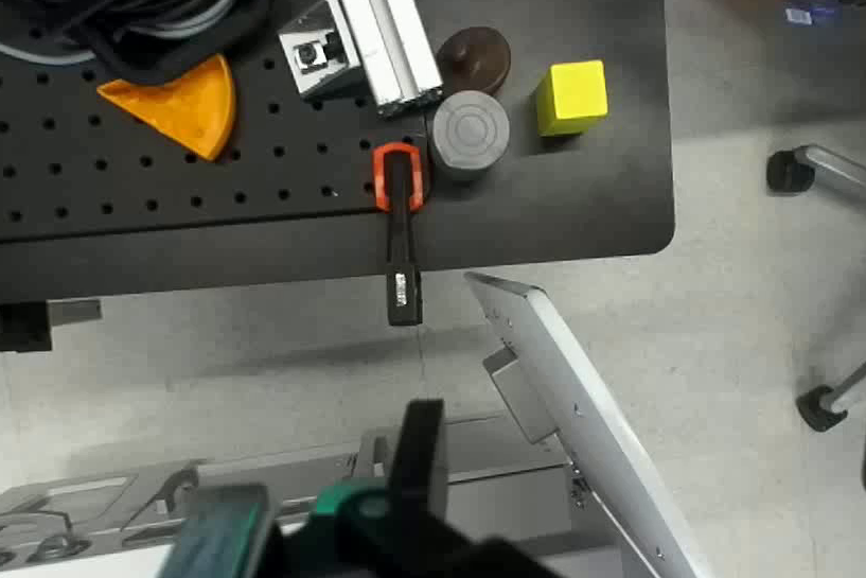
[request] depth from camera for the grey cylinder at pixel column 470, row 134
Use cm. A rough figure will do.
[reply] Roughly 43 cm
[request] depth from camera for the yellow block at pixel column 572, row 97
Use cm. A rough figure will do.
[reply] Roughly 44 cm
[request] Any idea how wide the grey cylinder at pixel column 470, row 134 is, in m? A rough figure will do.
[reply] Roughly 0.04 m
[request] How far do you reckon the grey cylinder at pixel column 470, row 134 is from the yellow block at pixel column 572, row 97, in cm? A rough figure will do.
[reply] Roughly 6 cm
